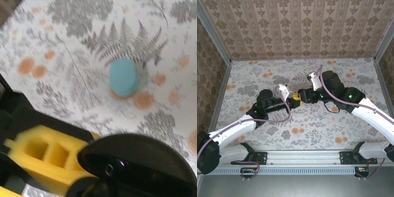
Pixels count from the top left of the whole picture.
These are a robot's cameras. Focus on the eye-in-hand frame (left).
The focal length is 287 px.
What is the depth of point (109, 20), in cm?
51.9
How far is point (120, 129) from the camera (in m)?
0.425
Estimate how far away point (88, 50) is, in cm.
51.2
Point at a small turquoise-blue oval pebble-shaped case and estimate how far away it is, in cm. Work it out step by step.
Position in the image: (124, 78)
Edges: (123, 57), (123, 96)
Span in pixels = 96 - 57 = 39 px
True span ~ 6.2 cm
Depth = focal length * true span / span in pixels = 287 * 6.2 / 39 = 45.6 cm
